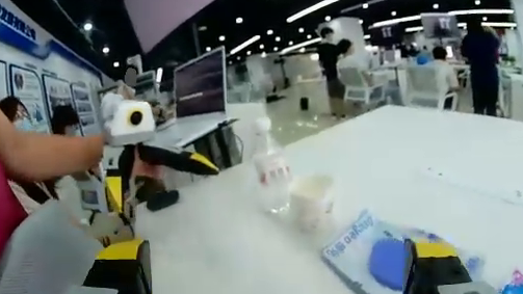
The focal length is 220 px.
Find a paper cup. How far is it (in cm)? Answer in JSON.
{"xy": [312, 192], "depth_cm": 30.9}
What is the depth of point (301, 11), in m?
4.721
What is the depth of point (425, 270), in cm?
6.5
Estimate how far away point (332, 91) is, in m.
3.725
